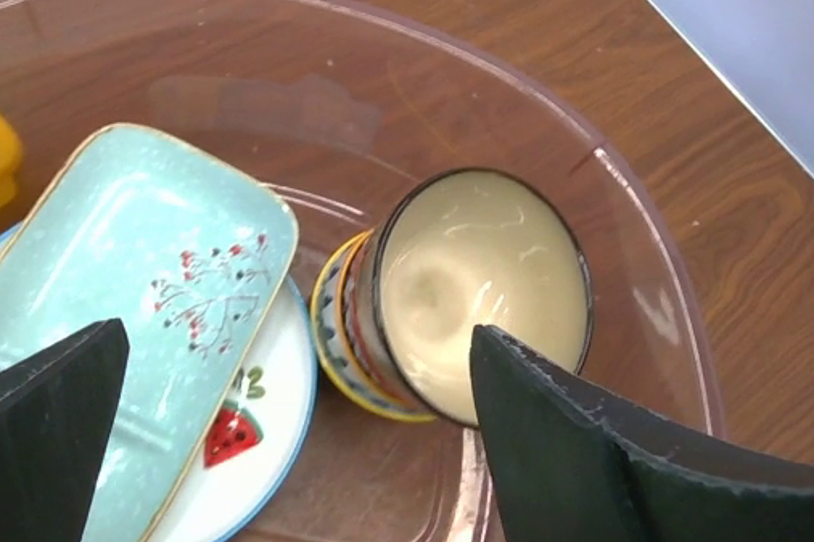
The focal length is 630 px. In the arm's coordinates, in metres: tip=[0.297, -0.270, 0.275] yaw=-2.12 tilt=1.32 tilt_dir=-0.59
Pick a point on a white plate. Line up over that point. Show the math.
White plate: pixel (221, 497)
Spot straight below the gripper: (246, 461)
Error right in the picture ≈ -0.012 m
Error up in the picture ≈ -0.018 m
Picture right, in the arm's axes = (cos(yaw), sin(yaw)) = (cos(-2.12), sin(-2.12)) = (-0.522, -0.853)
Picture up, in the arm's axes = (-sin(yaw), cos(yaw)) = (0.853, -0.522)
Move = error right × picture right + error up × picture up = -0.012 × (-0.522, -0.853) + (-0.018) × (0.853, -0.522) = (-0.009, 0.020) m
Goal = tip + move = (0.297, -0.270) + (-0.009, 0.020) = (0.288, -0.250) m
Distance to move = √((-0.009)² + 0.020²) = 0.022 m
Lined up before the move (within 0.02 m)? 0.022 ≥ 0.02, so no
